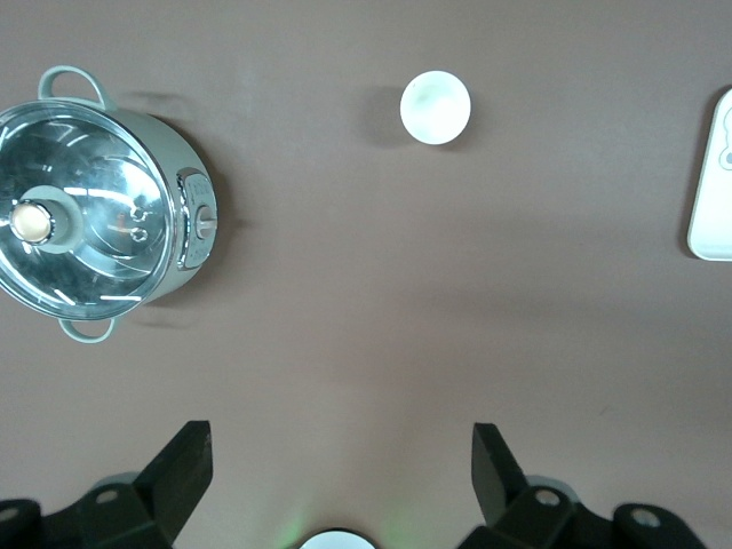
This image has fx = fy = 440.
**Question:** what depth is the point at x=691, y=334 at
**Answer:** 62.1 centimetres

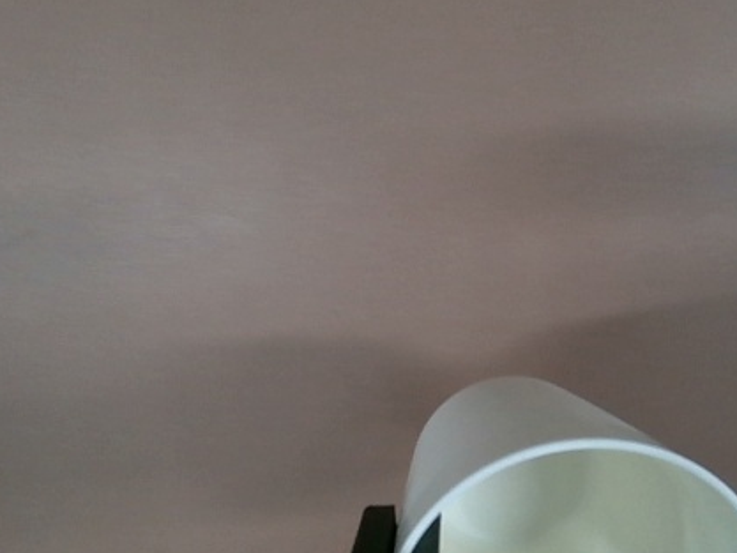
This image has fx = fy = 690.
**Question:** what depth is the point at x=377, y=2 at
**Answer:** 26.5 centimetres

